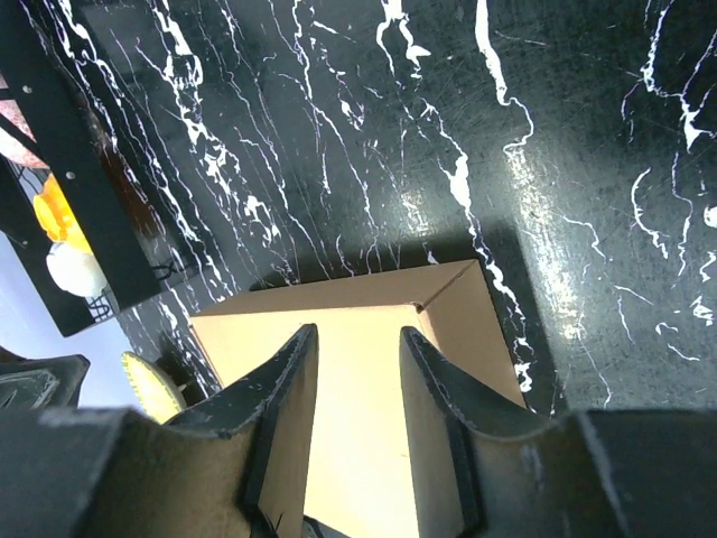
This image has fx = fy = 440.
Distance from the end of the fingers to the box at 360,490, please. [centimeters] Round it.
23
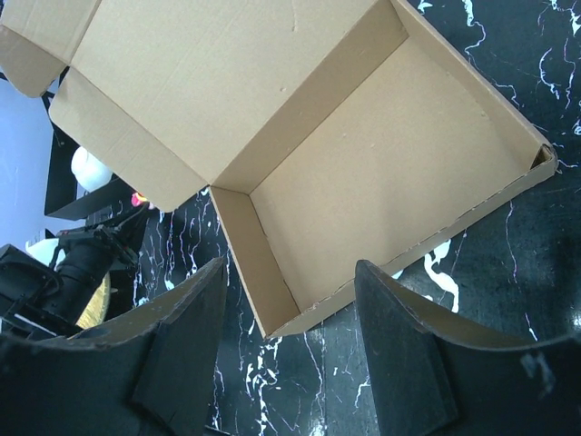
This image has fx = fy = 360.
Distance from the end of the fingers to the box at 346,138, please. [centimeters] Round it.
24
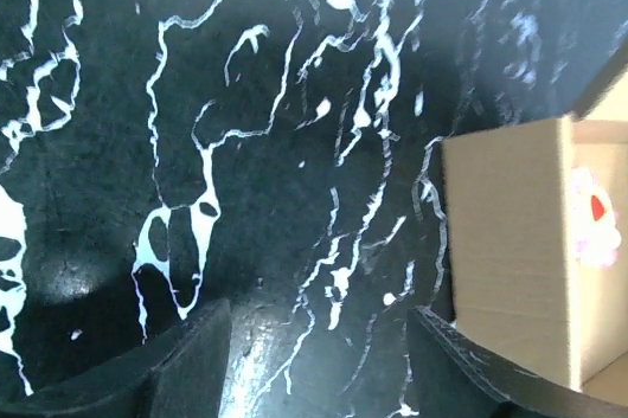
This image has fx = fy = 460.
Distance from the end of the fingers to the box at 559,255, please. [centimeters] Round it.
11
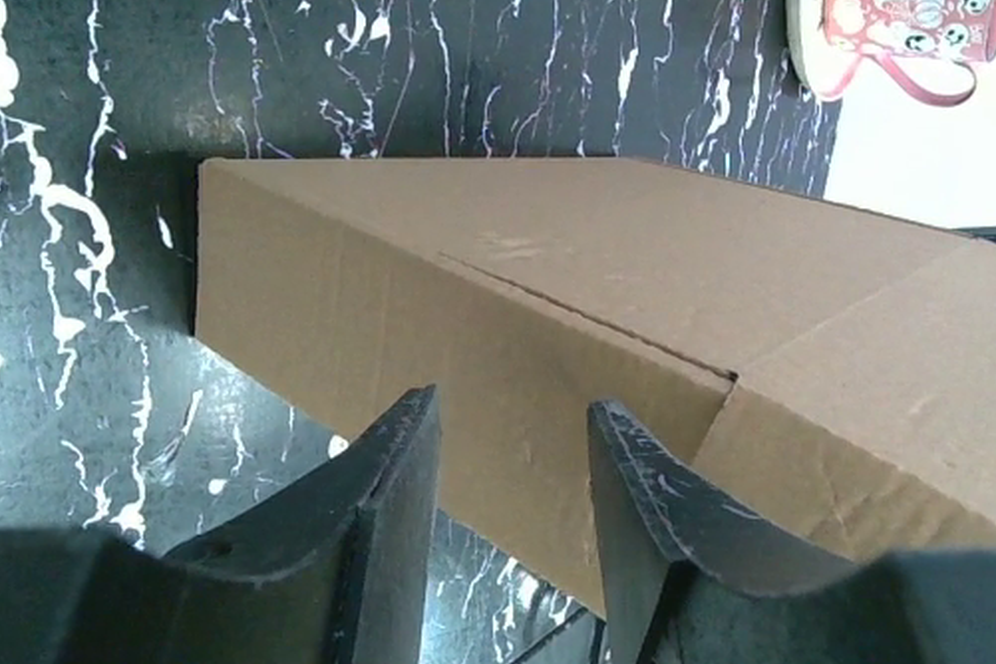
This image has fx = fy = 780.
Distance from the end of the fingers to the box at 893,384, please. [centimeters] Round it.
7
